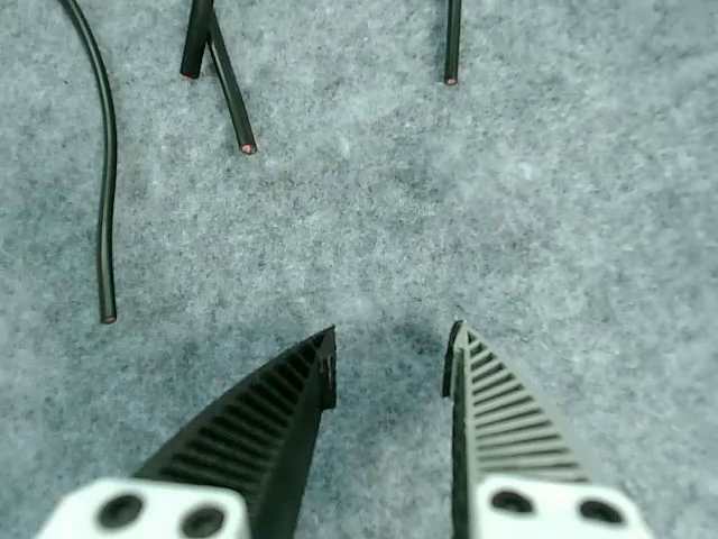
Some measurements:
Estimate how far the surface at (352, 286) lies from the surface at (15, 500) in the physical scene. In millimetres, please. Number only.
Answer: 116
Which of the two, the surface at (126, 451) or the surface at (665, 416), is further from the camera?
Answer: surface at (126, 451)
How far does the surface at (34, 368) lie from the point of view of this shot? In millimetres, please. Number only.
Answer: 147
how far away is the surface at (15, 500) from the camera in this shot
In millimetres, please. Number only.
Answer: 146
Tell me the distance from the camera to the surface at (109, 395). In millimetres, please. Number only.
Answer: 143
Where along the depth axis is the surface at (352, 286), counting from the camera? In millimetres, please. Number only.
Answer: 134
